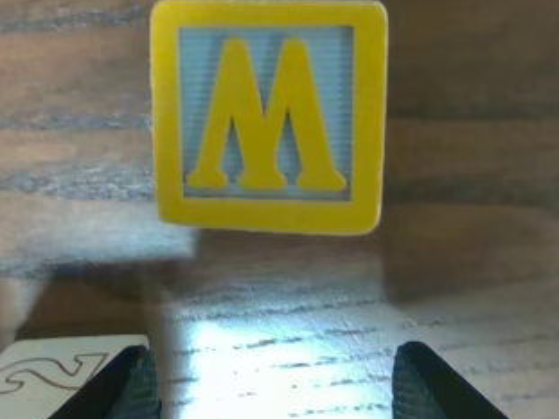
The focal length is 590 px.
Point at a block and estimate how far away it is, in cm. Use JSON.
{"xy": [266, 67], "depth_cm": 7.5}
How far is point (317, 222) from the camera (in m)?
0.08
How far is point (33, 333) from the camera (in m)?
0.12
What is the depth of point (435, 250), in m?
0.11
